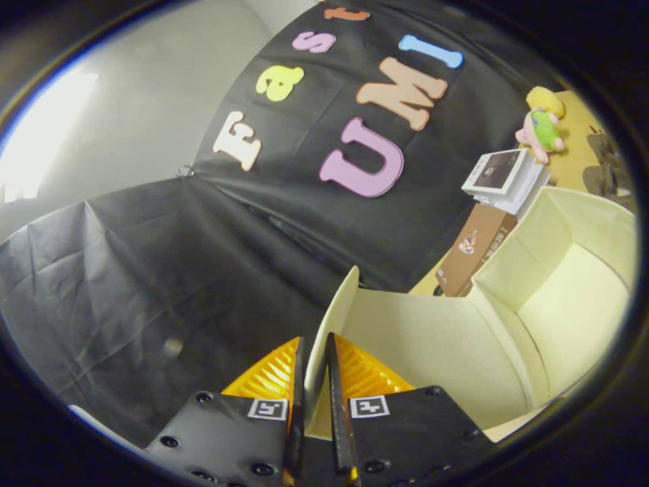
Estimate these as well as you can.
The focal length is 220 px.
- From the camera's point of view, is point (333, 148) or point (223, 199) farther away?
= point (223, 199)
- Determine the distance from the brown carton @ (475, 250) to point (421, 250). Measure in cm. Number only.
= 46
- which is deeper the brown carton @ (475, 250) or point (259, 168)
= point (259, 168)
- If I'm looking through this camera, how far away is point (349, 226) (cm)? Number only.
= 99
- Point (421, 250) is how far from the camera (cm)? Number only.
= 93
- From this vantage point, how far off is point (272, 158) (cm)? Number only.
= 95
- How far away does point (307, 250) sit from the point where this was shot (cm)? Number only.
= 105
- So how far is point (349, 226) from point (333, 148) (cm)? Number only.
= 40
